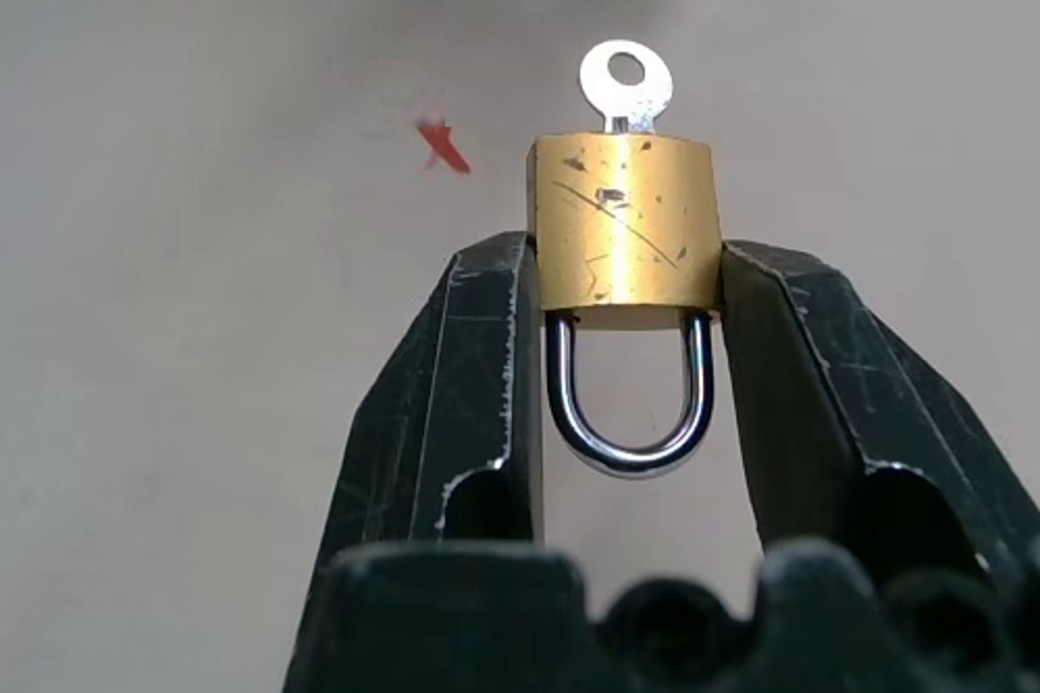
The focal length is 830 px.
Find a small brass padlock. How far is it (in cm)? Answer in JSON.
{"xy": [622, 200], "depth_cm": 10.1}
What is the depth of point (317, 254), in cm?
16.8
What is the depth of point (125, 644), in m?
0.131
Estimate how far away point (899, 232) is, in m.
0.222
